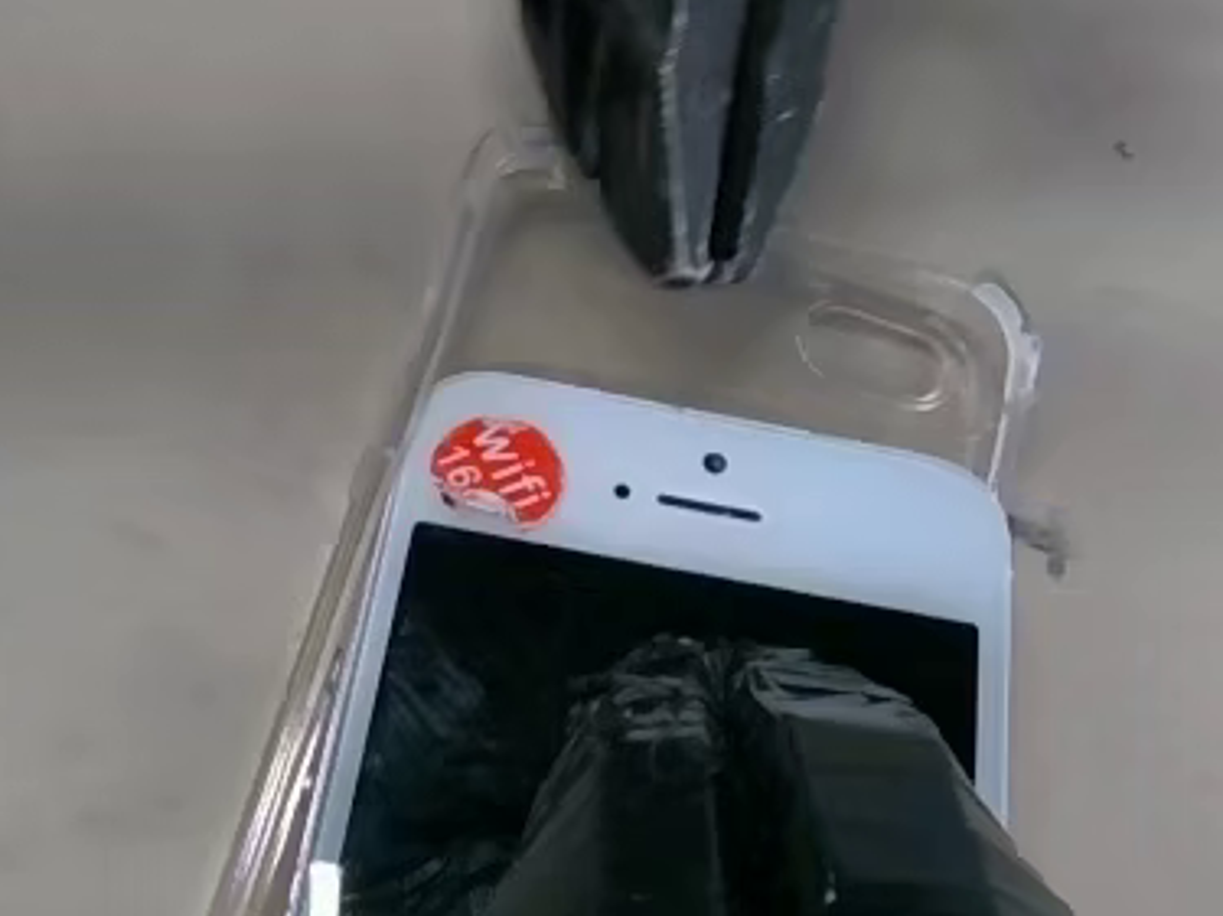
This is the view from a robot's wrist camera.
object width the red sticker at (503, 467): 11 millimeters
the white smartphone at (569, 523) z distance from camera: 111 millimeters
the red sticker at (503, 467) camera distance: 113 millimeters
